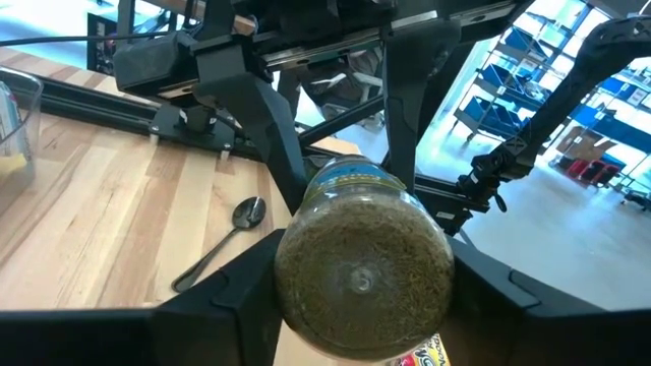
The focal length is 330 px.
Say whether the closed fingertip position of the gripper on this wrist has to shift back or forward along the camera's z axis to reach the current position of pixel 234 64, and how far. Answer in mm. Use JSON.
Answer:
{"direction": "forward", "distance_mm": 30}

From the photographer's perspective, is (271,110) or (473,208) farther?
(473,208)

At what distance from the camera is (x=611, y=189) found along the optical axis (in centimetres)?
458.5

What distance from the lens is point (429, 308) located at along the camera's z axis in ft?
0.258

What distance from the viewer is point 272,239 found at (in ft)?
0.312

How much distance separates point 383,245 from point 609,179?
573.8 cm

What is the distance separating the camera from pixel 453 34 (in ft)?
0.423

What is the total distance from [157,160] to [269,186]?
166 mm

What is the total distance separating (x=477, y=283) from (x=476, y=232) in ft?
8.740

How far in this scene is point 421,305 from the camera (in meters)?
0.079

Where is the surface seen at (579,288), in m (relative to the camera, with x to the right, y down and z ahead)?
(1.819, 0.737, 2.352)

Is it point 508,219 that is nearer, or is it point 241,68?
point 241,68

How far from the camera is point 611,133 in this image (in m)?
4.192

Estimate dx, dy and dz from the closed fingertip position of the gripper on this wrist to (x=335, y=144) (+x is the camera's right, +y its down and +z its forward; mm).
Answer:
(7, -110, 615)

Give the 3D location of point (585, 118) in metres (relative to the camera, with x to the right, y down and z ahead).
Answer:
(3.359, -0.884, 4.241)

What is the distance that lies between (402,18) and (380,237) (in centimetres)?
10.8

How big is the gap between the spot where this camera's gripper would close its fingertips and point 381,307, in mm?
32

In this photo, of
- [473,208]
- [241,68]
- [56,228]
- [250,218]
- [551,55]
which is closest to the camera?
[241,68]

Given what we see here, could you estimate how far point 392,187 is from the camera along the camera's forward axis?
0.091 m

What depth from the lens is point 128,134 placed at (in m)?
0.496

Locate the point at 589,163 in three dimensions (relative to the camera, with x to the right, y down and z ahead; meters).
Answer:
(3.534, -0.312, 4.393)

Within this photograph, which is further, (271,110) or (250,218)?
(250,218)

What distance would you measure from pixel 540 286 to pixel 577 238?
388.4 centimetres

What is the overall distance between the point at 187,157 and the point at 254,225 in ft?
0.568

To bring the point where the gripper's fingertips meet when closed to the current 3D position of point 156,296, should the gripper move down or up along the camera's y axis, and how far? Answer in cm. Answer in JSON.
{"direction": "down", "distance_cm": 8.5}

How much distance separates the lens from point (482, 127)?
13.397ft

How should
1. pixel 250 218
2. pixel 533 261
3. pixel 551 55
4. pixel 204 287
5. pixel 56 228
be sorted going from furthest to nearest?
pixel 551 55 > pixel 533 261 > pixel 250 218 > pixel 56 228 > pixel 204 287
